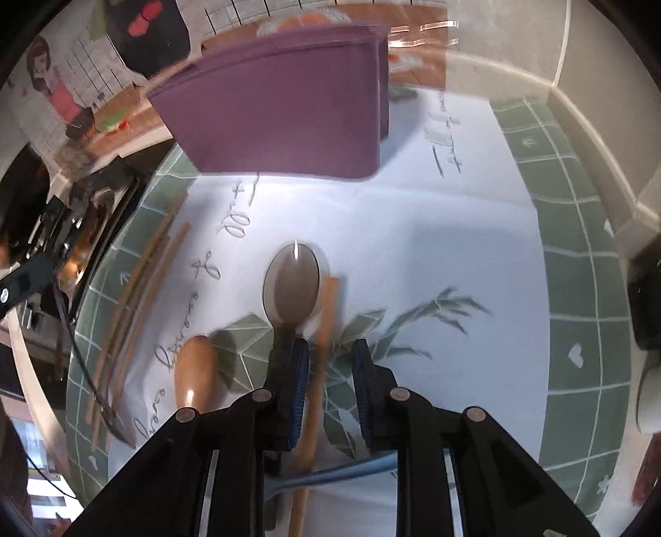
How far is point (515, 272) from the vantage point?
0.12 metres

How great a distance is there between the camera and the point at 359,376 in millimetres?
96

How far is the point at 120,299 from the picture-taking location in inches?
6.43

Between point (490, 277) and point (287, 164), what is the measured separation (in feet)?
0.53

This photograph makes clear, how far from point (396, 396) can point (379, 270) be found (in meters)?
0.08

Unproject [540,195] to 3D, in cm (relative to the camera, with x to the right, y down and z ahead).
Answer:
(16.6, -6.6, 13.9)

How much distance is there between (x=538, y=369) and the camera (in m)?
0.10

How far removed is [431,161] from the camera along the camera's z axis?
17.1 cm

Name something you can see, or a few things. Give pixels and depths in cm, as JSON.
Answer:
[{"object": "wooden spoon", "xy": [194, 372], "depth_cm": 12.0}, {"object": "wooden stick", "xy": [326, 314], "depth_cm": 13.7}, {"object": "blue handle", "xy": [343, 471], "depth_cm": 9.6}, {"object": "caddy", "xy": [281, 116], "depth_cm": 13.9}]

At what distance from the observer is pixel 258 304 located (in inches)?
5.80

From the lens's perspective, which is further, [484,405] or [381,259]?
[381,259]

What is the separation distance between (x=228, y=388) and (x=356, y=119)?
0.17 m

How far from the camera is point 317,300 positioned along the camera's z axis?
0.14 metres

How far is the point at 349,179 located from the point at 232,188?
0.10 m

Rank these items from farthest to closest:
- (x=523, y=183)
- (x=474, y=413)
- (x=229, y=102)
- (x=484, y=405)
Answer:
1. (x=523, y=183)
2. (x=229, y=102)
3. (x=484, y=405)
4. (x=474, y=413)

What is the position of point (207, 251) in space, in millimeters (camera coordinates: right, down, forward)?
(-90, -21, 171)

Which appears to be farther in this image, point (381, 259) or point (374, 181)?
point (374, 181)

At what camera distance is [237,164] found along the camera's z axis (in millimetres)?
188
